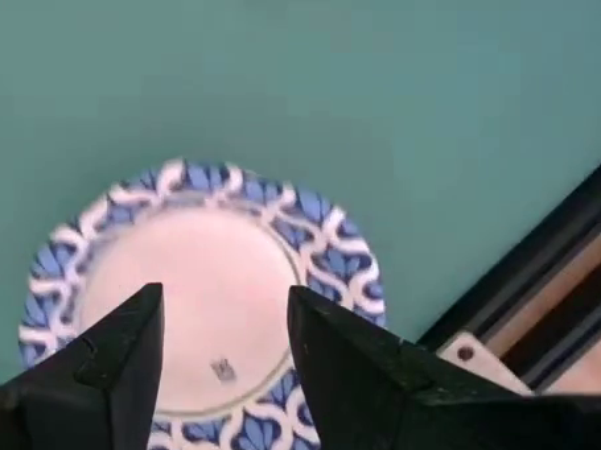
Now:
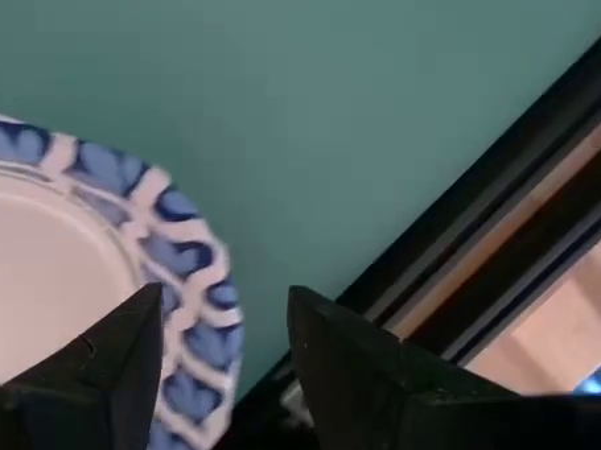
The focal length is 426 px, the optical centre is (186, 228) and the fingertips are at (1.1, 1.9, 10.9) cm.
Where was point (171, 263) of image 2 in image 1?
[340, 268]
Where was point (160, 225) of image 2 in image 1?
[338, 241]
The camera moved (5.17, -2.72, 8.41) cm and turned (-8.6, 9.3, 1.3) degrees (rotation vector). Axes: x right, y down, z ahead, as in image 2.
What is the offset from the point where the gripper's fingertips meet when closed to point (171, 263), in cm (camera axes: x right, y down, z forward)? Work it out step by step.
Match in image 1: (340, 268)
Lens distortion: small
Corrected for the turn = (340, 268) rotated by (8.6, -9.3, -1.3) degrees = (265, 201)
Shift in x = 265 − 171 = 94 px
Pixels from centre = 265 − 186 = 79 px
Depth = (focal length × move right − pixels from centre × move ahead) / shift = (426 × 5.17 − 79 × 8.41) / 94 = (2202.42 − 664.39) / 94 = 1538.03 / 94 = 16.4 cm
Right of the camera = (x − centre x) × depth / focal length = (171 − 186) × 16.4 / 426 = -0.6 cm
Down from the camera = (y − centre y) × depth / focal length = (263 − 228) × 16.4 / 426 = 1.3 cm
From the fingertips = (right, down, depth) − fingertips = (-0.6, 1.3, 16.4) − (1.1, 1.9, 10.9) = (-1.7, -0.6, 5.5) cm
Is that point where the fingertips would close? no
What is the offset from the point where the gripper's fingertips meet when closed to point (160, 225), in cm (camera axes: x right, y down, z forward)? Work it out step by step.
Match in image 1: (338, 241)
Lens distortion: small
Corrected for the turn = (338, 241) rotated by (8.6, -9.3, -1.3) degrees = (264, 175)
Shift in x = 264 − 160 = 104 px
Pixels from centre = 264 − 186 = 78 px
Depth = (focal length × move right − pixels from centre × move ahead) / shift = (426 × 5.17 − 78 × 8.41) / 104 = (2202.42 − 655.98) / 104 = 1546.44 / 104 = 14.9 cm
Right of the camera = (x − centre x) × depth / focal length = (160 − 186) × 14.9 / 426 = -0.9 cm
Down from the camera = (y − centre y) × depth / focal length = (225 − 228) × 14.9 / 426 = -0.1 cm
From the fingertips = (right, down, depth) − fingertips = (-0.9, -0.1, 14.9) − (1.1, 1.9, 10.9) = (-2.0, -2.0, 4.0) cm
Is that point where the fingertips would close? no
